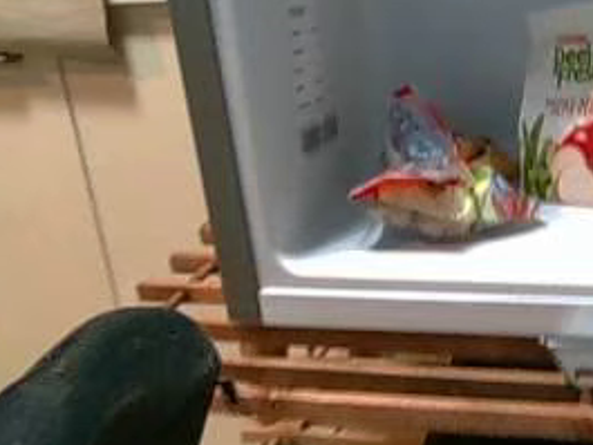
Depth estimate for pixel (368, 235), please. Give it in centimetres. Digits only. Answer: 53.3
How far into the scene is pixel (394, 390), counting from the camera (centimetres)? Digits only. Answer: 46.2
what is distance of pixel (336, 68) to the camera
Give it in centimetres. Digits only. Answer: 57.7
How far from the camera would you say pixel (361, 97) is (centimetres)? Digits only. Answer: 61.0
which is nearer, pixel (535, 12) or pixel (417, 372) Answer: pixel (417, 372)
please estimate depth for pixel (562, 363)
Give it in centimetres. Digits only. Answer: 44.5
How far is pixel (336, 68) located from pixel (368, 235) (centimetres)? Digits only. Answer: 11.4
